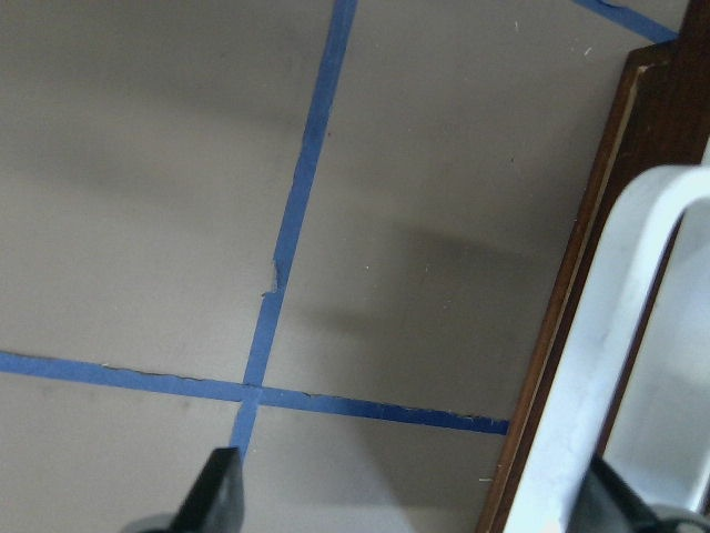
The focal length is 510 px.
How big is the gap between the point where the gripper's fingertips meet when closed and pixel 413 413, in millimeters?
140

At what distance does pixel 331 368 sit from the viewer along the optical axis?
0.27 m

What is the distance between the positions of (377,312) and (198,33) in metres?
0.16

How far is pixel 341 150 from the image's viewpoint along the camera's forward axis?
25.2 cm

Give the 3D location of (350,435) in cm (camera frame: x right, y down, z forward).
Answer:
(-0.6, 9.6, 28.6)

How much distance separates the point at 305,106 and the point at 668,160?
178mm

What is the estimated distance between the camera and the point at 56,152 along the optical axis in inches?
8.51

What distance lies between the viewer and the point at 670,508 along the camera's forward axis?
6.42 inches

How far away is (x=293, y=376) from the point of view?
269 millimetres

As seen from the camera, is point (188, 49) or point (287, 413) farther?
point (287, 413)

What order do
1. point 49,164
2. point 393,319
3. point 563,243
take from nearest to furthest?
point 49,164 → point 393,319 → point 563,243

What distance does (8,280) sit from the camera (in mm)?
221

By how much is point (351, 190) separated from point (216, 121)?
7.1 cm

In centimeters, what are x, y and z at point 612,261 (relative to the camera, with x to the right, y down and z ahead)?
(7.2, -0.1, 14.8)

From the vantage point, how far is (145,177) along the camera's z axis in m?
0.23

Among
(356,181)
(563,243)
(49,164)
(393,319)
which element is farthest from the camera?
(563,243)

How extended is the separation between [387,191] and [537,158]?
8.9 centimetres

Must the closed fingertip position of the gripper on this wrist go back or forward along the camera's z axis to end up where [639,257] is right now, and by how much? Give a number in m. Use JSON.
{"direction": "back", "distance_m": 0.019}

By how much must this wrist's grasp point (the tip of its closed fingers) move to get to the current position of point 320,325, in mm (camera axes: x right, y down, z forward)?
(-32, -27, 108)

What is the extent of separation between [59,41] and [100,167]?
52mm

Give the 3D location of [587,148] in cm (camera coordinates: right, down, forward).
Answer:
(12.9, -6.6, 29.2)

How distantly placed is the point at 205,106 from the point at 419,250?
12.8 centimetres

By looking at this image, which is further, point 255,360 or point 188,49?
point 255,360

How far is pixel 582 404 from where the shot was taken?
14.1 cm

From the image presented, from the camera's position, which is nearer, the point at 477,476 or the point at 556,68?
the point at 556,68

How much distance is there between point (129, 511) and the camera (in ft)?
0.85

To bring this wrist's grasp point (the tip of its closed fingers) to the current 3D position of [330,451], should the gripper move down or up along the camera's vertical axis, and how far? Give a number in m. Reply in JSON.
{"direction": "down", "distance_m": 0.044}
